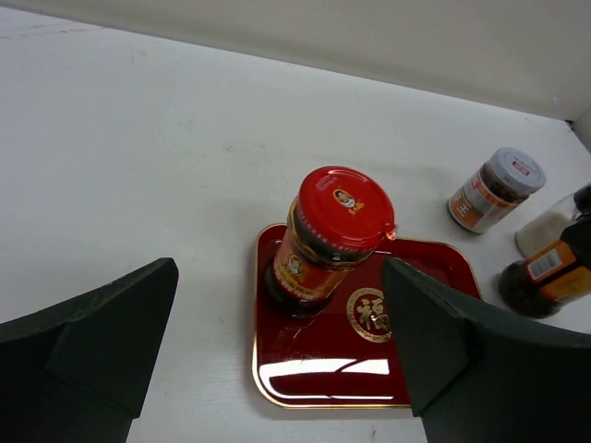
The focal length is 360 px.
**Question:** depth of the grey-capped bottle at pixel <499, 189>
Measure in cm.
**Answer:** approximately 40 cm

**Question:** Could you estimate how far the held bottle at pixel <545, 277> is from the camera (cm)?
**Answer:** approximately 35 cm

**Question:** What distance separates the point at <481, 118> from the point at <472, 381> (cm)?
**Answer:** approximately 67 cm

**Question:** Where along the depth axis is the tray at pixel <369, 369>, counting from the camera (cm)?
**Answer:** approximately 31 cm

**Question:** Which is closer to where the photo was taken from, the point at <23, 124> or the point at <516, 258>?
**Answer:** the point at <23, 124>

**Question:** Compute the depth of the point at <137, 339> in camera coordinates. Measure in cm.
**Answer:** approximately 11 cm

